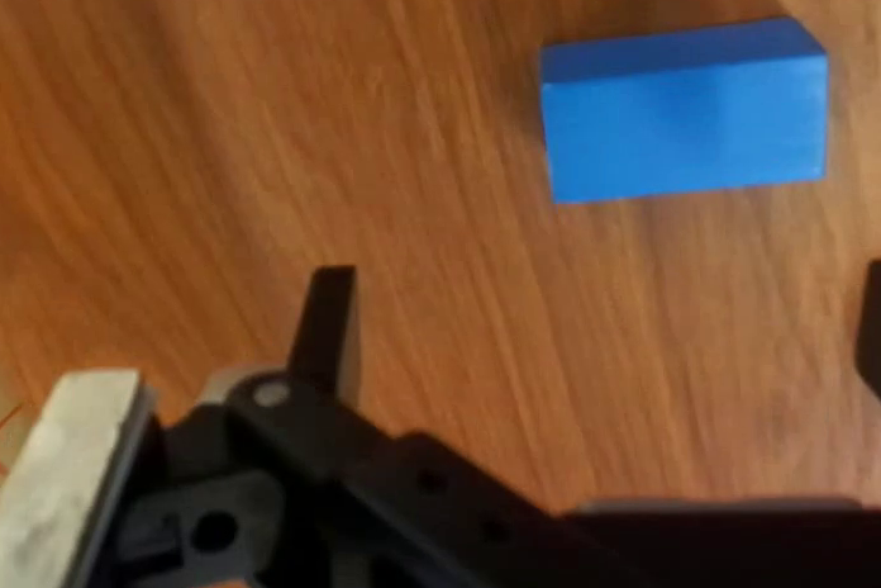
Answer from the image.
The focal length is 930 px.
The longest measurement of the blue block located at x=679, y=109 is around 2.3 in.
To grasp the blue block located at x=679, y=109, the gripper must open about 1.4 in.
